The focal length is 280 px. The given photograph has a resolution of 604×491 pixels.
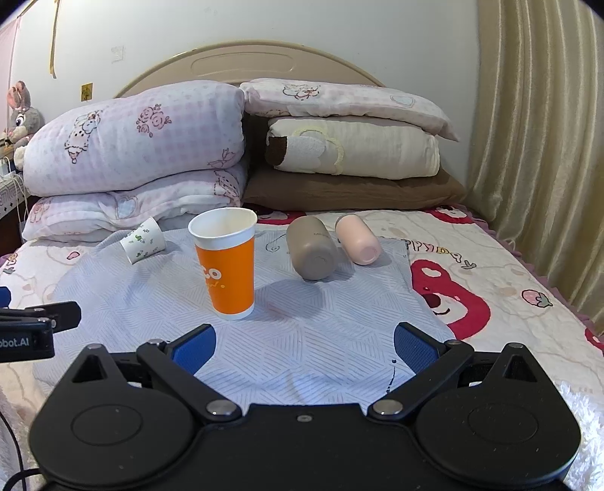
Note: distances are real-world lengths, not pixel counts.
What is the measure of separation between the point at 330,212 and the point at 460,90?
1027 mm

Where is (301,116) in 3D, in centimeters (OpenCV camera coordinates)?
(-0.2, -37.4, 64.6)

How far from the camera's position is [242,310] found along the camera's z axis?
367 millimetres

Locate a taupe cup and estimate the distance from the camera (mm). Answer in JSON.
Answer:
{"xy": [312, 249], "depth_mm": 421}

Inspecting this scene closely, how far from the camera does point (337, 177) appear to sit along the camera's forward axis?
0.722 meters

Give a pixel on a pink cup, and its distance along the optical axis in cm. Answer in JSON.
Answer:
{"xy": [359, 244], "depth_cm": 47.4}

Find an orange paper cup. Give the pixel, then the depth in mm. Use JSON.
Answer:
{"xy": [228, 264], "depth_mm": 315}

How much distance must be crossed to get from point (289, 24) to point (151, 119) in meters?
0.800

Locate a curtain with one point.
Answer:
[536, 151]

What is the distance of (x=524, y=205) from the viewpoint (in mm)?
858

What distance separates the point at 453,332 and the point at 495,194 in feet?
3.326

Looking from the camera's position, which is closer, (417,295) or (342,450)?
(342,450)

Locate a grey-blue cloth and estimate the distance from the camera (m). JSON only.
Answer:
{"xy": [313, 332], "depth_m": 0.353}

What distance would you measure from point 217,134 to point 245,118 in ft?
0.692

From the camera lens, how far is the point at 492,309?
16.68 inches

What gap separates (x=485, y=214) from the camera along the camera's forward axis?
111.8 cm

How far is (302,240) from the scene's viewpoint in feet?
1.437

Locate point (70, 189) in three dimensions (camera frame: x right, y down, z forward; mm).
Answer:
(-570, -181, 496)

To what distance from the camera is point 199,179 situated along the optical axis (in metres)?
0.580

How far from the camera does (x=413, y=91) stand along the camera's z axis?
1015mm

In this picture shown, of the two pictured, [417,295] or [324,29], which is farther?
[324,29]

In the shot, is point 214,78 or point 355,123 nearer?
point 355,123
